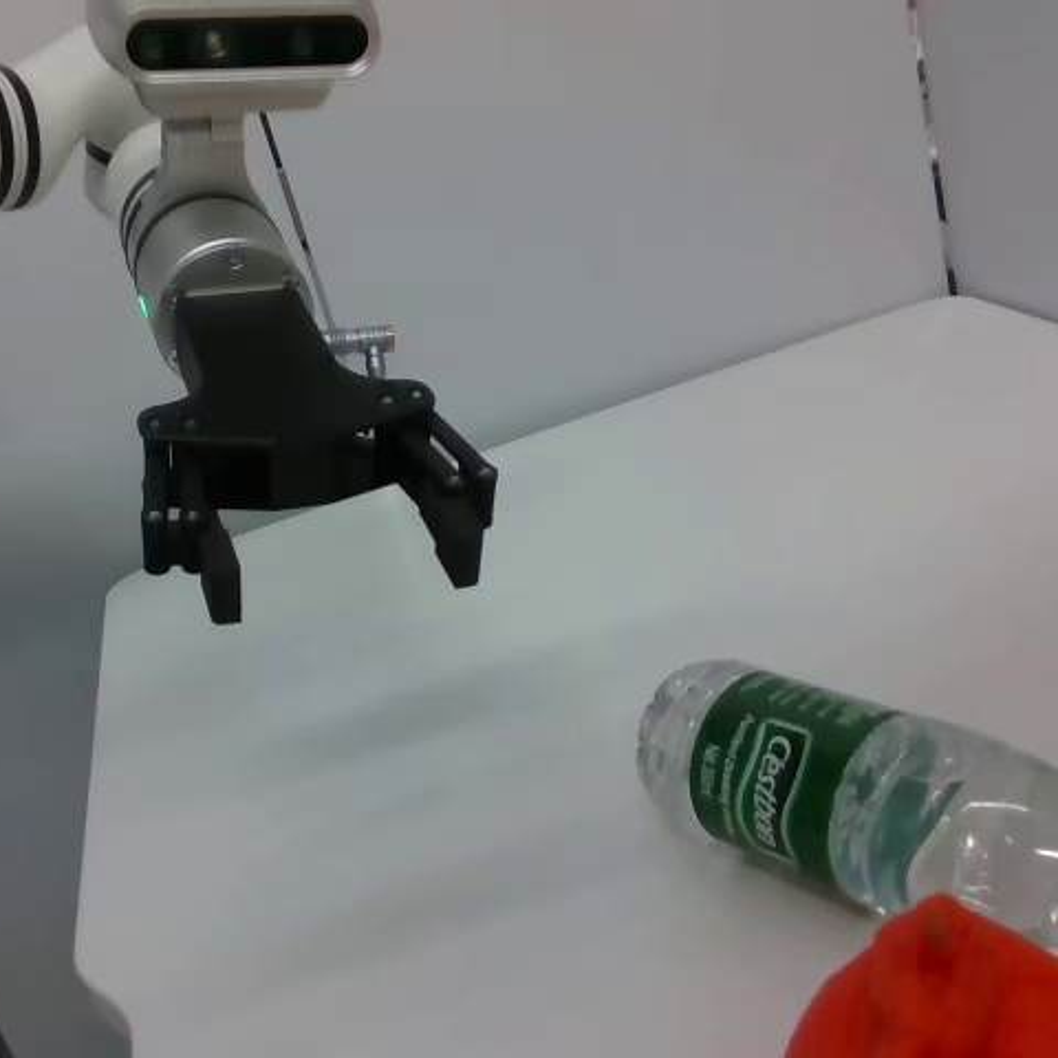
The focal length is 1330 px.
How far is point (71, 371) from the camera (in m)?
0.84
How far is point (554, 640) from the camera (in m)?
0.63
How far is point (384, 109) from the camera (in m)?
0.81
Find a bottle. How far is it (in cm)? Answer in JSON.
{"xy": [889, 805], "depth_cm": 38.7}
